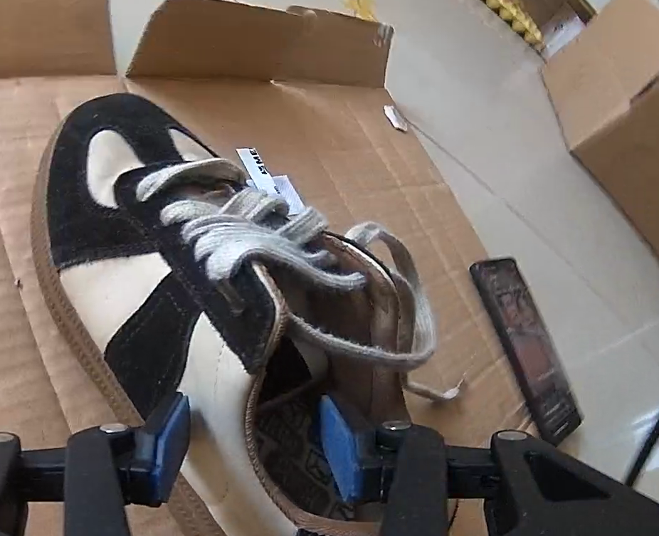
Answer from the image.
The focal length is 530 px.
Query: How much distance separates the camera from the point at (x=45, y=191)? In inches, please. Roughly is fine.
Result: 7 inches.
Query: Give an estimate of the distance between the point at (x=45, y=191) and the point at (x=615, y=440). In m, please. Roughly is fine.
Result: 0.56 meters.
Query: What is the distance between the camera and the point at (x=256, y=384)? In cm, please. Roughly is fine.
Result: 15 centimeters.
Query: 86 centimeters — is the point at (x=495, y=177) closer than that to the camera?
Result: Yes.
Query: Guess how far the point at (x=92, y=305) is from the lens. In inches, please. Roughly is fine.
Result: 7 inches.
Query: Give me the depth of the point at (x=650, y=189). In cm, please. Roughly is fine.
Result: 90 centimeters.
